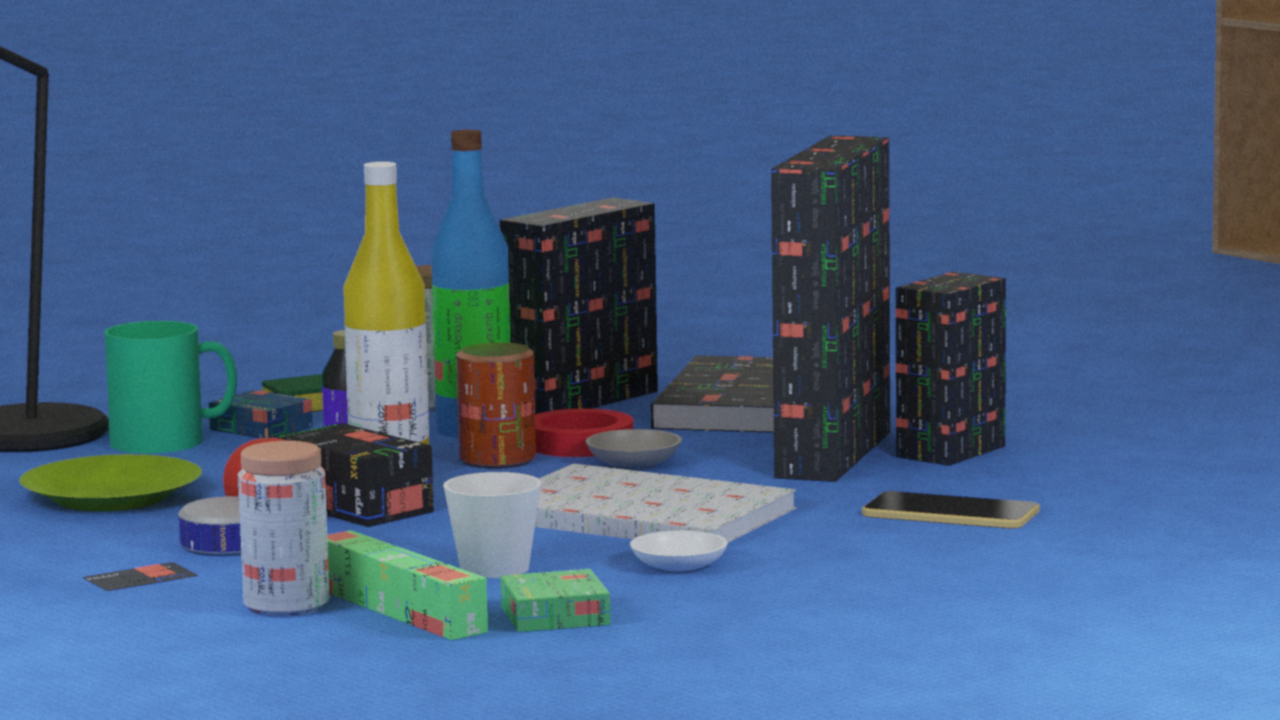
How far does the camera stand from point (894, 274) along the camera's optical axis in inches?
178.28

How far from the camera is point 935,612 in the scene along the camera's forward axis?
121.44 inches

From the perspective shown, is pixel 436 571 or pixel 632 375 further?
pixel 632 375

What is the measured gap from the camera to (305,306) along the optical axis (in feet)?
14.43

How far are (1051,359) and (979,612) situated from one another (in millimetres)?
992

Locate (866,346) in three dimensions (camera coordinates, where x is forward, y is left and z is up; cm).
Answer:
(360.5, -21.7, 1.3)

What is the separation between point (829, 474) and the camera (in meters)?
3.52

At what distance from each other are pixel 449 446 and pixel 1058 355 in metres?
0.74

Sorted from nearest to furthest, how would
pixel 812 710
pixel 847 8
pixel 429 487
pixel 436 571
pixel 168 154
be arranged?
pixel 812 710
pixel 436 571
pixel 429 487
pixel 168 154
pixel 847 8

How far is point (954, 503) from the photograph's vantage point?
133.97 inches

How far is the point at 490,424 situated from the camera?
358.4 centimetres

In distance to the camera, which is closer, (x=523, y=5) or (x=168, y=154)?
(x=168, y=154)

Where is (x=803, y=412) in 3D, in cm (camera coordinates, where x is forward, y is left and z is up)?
(351.7, -15.3, -4.9)

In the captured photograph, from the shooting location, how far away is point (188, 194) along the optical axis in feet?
17.04

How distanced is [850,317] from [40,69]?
85.3cm

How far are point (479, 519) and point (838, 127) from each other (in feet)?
8.48

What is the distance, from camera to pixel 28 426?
372.9 cm
